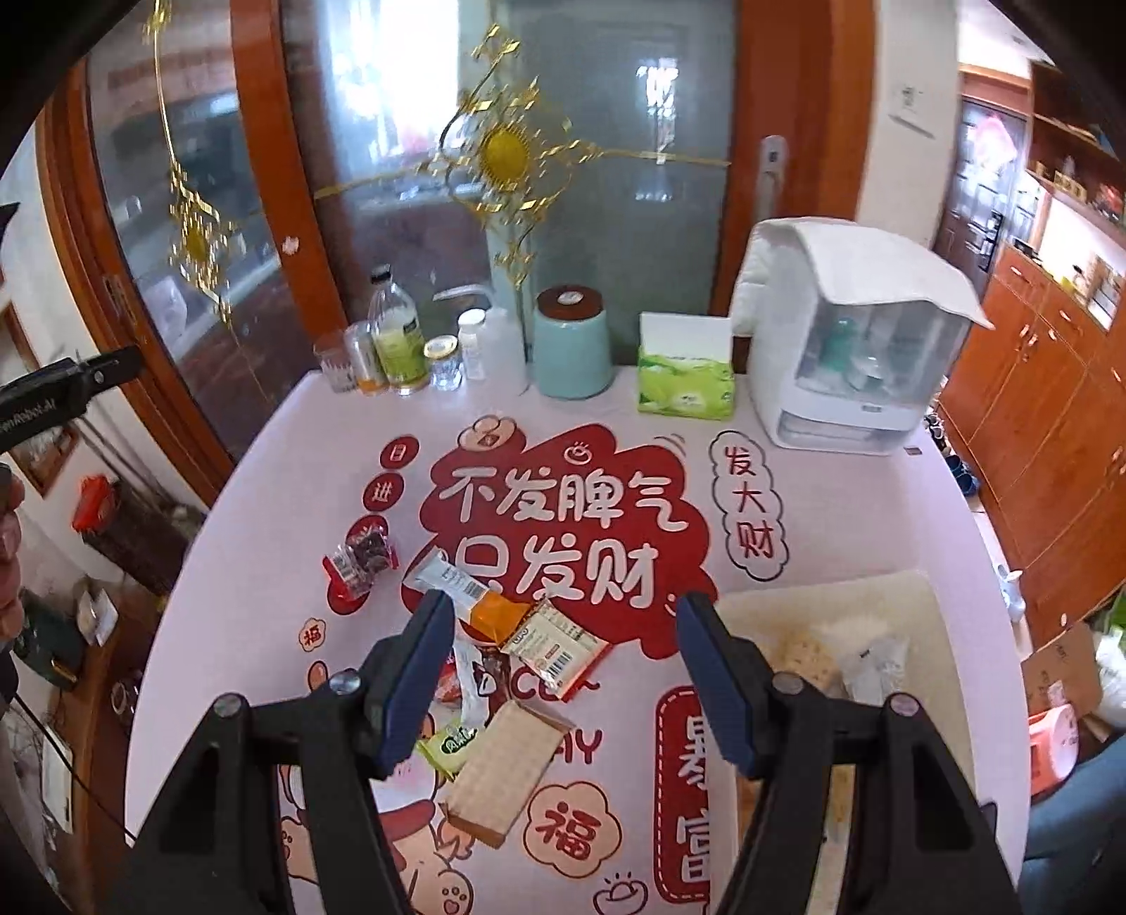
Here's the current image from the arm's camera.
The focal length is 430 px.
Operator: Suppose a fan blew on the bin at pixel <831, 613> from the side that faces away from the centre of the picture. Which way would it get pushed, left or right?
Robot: left
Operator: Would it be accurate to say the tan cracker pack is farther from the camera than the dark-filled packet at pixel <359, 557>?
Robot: no
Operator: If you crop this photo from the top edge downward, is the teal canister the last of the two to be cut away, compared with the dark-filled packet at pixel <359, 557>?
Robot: no
